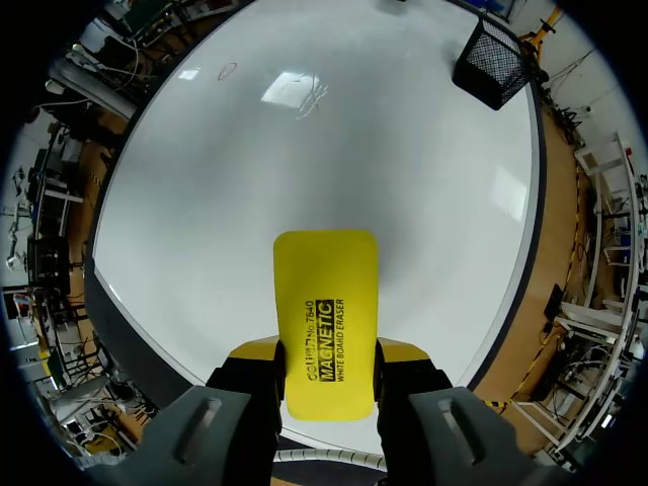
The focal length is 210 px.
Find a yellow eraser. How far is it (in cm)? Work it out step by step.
Location: (325, 268)
Edges: (278, 325), (376, 325)
Size in pixels = 376 - 278 = 98 px
Physical size ≈ 4.4 cm
Distance from the camera = focal length · physical size / size in pixels = 210 · 4.4 / 98 = 9.4 cm
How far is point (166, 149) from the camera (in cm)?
19.2
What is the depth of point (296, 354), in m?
0.090
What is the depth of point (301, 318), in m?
0.091
